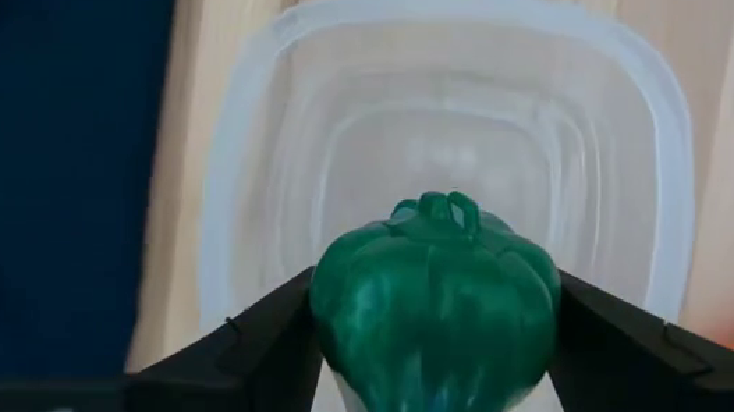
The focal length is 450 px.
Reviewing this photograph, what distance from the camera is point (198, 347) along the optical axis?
65mm

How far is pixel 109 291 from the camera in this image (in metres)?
0.216

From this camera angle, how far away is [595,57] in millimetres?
188

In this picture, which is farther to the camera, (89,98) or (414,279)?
(89,98)

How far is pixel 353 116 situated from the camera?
205 mm

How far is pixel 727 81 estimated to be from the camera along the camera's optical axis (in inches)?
7.09

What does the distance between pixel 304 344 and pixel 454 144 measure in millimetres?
137

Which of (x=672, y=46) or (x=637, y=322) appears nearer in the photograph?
(x=637, y=322)

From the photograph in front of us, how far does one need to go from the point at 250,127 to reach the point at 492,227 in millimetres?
153

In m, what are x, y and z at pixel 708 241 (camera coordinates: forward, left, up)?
(0.183, -0.145, -0.015)

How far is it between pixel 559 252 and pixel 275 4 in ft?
0.559

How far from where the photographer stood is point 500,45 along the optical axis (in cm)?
19.4

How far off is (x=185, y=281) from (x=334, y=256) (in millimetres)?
160

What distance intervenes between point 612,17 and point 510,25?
0.139 feet

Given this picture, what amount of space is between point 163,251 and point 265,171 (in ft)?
0.212

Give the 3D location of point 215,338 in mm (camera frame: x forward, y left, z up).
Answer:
(68, 23, -20)

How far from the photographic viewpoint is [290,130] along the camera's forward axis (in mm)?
209

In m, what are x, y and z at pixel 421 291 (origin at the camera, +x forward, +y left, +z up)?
(0.073, -0.009, -0.014)

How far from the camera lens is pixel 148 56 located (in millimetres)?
211

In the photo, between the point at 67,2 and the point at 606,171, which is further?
the point at 67,2

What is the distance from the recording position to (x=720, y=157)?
181 millimetres

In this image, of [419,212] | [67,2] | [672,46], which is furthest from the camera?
[67,2]

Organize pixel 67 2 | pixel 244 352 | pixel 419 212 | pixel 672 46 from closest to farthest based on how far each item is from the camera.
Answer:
pixel 244 352 → pixel 419 212 → pixel 672 46 → pixel 67 2
